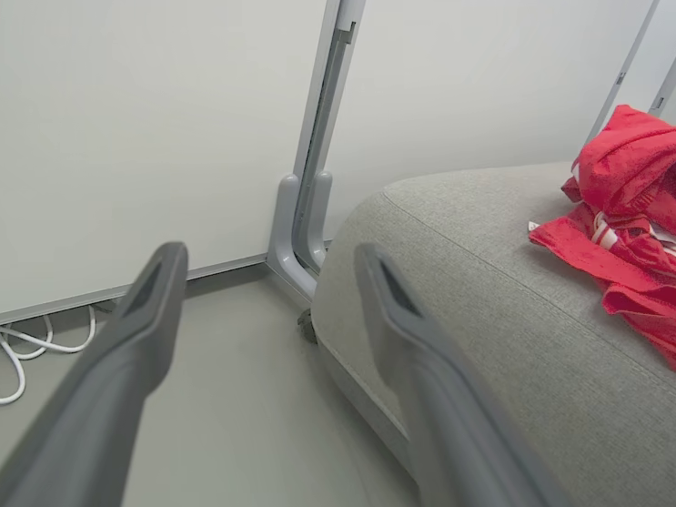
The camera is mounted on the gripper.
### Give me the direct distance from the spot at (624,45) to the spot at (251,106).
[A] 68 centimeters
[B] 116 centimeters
[B] 116 centimeters

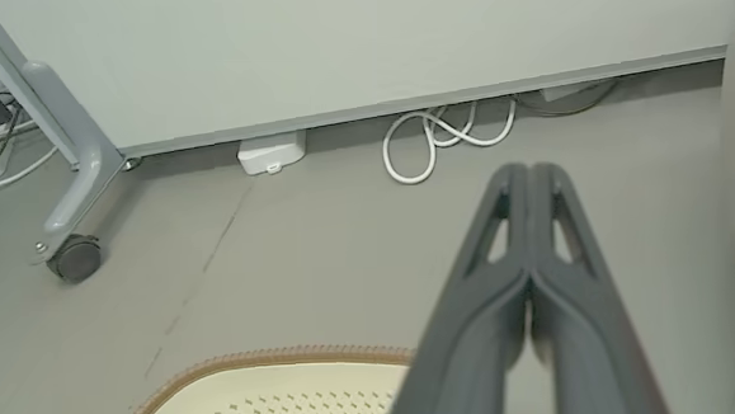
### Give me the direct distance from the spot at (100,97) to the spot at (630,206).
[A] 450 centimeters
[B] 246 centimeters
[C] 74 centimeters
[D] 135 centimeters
[C] 74 centimeters

